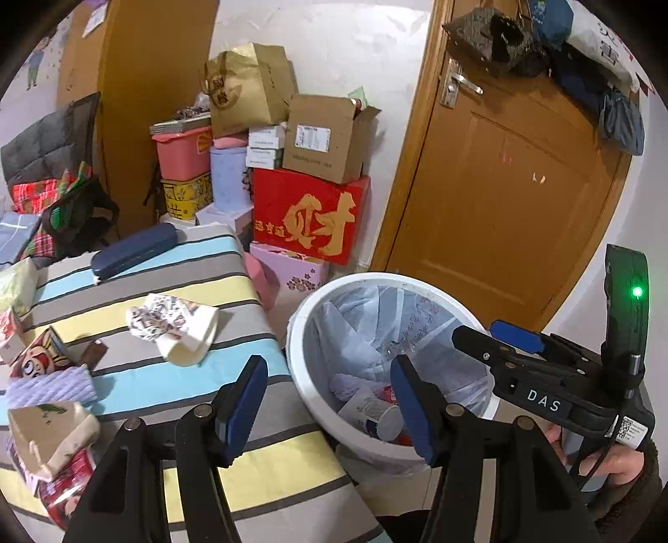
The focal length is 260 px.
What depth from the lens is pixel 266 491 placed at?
0.138 metres

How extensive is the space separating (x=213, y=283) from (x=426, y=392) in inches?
10.69

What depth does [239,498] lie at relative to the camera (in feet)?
0.423

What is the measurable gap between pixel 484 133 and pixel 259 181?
779 millimetres

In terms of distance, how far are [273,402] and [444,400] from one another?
0.152 meters

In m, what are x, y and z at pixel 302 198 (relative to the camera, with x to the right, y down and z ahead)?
(-0.097, -0.316, 0.815)

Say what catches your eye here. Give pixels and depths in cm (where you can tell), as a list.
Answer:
- dark blue case [134,251]: 27.9 cm
- crumpled patterned paper cup [175,330]
- red box [309,217]: 85.5 cm
- packet [388,394]
- wooden door [501,209]: 71.6 cm
- striped table [125,301]: 23.9 cm

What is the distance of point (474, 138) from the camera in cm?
61.2

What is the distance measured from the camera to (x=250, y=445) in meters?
0.163

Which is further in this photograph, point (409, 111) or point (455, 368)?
point (409, 111)

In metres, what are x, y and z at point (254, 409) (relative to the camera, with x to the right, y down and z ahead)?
(-0.029, 0.045, 0.089)

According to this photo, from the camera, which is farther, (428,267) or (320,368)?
(428,267)

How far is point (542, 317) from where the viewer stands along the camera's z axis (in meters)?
0.868

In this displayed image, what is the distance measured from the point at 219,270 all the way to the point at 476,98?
2.805 ft

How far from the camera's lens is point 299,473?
0.153 metres

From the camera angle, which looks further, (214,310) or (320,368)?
(320,368)

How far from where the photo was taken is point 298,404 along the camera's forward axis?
0.197 metres

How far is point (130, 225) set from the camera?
0.783 m
